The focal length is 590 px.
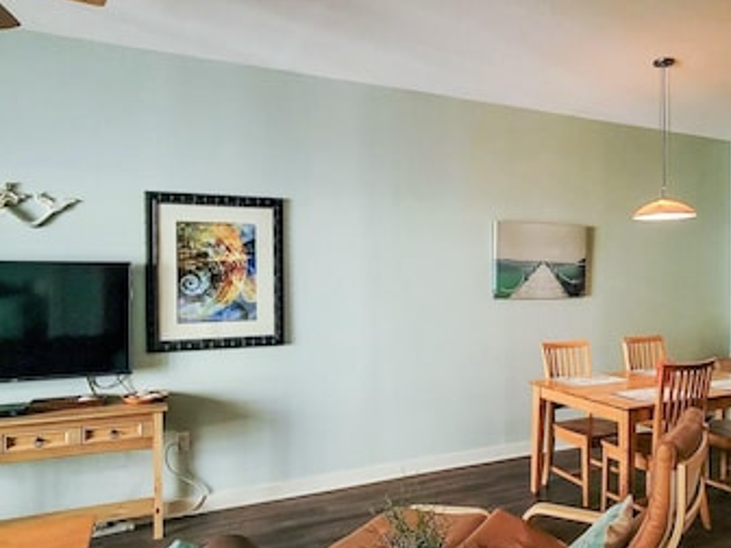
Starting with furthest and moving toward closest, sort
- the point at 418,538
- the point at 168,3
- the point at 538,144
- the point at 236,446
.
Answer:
the point at 538,144 > the point at 236,446 > the point at 168,3 > the point at 418,538

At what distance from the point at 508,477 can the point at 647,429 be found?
1142 mm

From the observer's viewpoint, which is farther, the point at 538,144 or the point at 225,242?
the point at 538,144

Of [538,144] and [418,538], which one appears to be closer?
[418,538]

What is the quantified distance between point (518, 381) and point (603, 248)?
1.38 m

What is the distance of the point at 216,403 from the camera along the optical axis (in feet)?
12.5

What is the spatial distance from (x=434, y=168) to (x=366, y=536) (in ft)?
9.15

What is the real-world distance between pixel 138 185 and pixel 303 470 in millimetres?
2027

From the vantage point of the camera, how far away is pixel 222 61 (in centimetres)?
385

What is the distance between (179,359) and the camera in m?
3.75

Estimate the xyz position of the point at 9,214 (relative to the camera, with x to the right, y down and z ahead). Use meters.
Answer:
(-1.85, -0.31, 3.51)

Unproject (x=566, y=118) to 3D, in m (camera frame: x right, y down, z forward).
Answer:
(1.66, -1.26, 4.67)

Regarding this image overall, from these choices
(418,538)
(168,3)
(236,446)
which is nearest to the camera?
(418,538)

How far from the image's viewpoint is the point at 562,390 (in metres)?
3.56

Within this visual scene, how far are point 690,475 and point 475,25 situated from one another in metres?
2.37

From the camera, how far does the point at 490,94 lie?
4246mm

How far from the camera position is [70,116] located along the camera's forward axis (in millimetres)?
3616

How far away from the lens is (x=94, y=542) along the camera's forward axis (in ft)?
11.1

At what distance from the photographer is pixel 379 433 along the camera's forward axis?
414cm

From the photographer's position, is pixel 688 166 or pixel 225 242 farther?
pixel 688 166

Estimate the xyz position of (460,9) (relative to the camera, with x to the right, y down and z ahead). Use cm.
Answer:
(48, -128, 289)

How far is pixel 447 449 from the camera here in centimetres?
429

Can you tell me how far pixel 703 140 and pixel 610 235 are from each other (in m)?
1.49
